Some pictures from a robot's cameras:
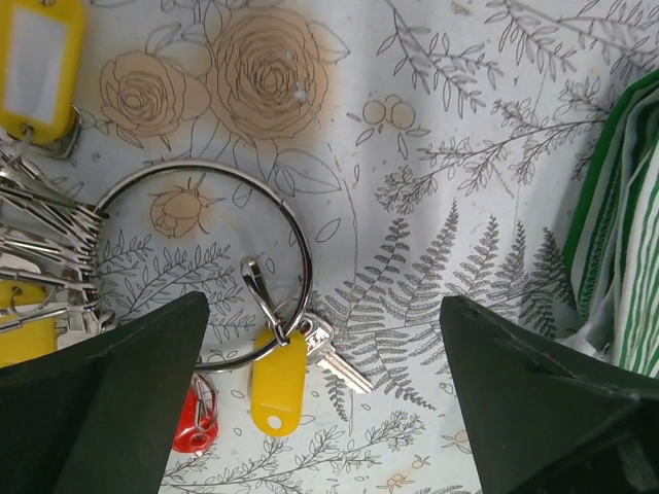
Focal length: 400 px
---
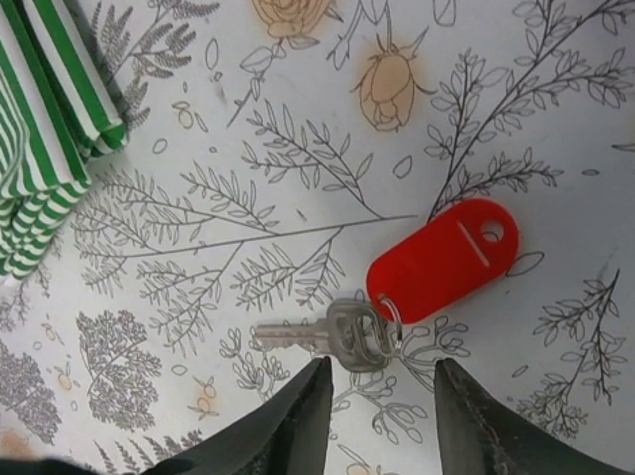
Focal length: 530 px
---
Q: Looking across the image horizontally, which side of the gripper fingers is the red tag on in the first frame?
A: left
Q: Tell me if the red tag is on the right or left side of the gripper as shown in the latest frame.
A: right
